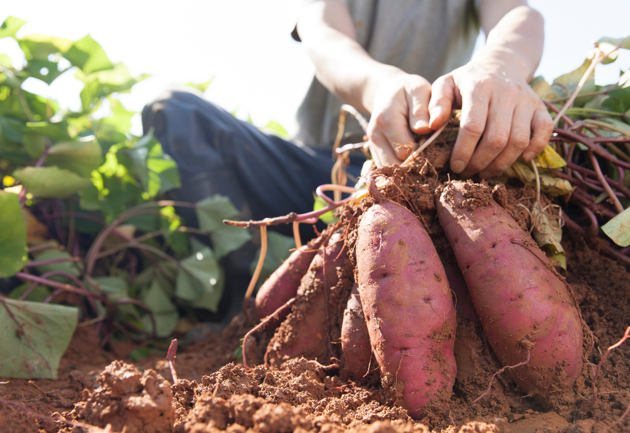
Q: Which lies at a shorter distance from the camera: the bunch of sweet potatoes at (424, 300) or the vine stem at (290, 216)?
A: The bunch of sweet potatoes.
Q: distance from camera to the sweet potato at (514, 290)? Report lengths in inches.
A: 13.4 inches.
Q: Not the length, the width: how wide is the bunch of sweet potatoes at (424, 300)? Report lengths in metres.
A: 0.249 metres.
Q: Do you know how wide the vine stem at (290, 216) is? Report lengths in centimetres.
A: 0.8 centimetres.
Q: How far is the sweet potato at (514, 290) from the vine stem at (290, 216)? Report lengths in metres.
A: 0.199 metres.
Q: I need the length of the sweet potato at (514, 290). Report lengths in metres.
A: 0.182 metres.
